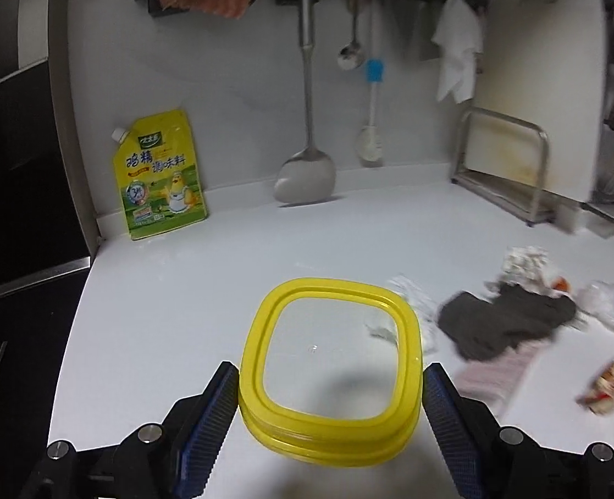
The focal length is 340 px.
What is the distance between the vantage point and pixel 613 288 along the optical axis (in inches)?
10.15

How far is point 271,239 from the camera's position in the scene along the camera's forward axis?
451 mm

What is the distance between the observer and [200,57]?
423mm

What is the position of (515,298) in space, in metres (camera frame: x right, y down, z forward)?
(0.186, 0.041, 0.258)

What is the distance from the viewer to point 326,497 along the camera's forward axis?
16.1 cm

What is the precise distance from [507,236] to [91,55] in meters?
0.68

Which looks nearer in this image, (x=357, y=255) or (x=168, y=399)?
(x=168, y=399)

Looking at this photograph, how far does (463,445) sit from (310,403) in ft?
0.57

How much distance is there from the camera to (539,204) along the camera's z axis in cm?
49.0

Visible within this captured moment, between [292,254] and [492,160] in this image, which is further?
[492,160]

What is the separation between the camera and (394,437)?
3.72 inches

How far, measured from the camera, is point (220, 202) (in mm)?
530

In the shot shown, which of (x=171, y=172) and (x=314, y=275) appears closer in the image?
(x=314, y=275)

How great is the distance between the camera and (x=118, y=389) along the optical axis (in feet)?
0.77

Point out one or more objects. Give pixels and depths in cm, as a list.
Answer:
- yellow-rimmed lid (331, 362): 26.0 cm
- yellow seasoning pouch (159, 176): 46.4 cm
- crumpled white tissue (525, 266): 27.0 cm
- dark grey cloth (507, 321): 21.4 cm

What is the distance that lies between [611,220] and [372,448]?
23.86 inches

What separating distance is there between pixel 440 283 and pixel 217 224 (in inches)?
12.96

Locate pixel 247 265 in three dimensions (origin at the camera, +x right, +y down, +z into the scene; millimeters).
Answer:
(-70, 19, 394)
